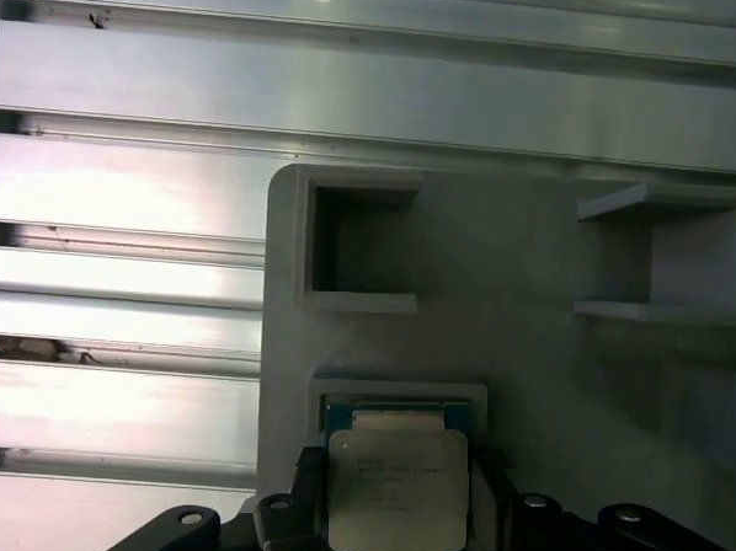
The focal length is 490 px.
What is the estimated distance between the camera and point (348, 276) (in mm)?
166

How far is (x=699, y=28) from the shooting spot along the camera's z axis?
0.581 feet

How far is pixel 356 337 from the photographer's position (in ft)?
0.545

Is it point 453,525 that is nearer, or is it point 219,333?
point 453,525

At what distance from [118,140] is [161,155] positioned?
16mm

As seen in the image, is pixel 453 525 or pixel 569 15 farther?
pixel 569 15

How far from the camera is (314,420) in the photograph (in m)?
0.155

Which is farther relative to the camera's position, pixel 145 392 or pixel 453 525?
pixel 145 392

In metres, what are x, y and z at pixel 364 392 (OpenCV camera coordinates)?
(-0.001, 0.038, 0.156)

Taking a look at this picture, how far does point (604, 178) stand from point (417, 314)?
85 mm

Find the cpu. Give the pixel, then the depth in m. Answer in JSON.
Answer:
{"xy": [396, 499], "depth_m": 0.150}

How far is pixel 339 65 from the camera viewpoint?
0.173 meters

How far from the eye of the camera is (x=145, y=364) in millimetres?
172

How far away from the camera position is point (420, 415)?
15.3 cm

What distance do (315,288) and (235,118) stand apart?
3.03 inches

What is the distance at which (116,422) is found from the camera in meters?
0.171

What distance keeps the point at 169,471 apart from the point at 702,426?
179 millimetres

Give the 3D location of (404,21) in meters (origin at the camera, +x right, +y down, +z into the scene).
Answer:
(0.013, -0.091, 0.174)
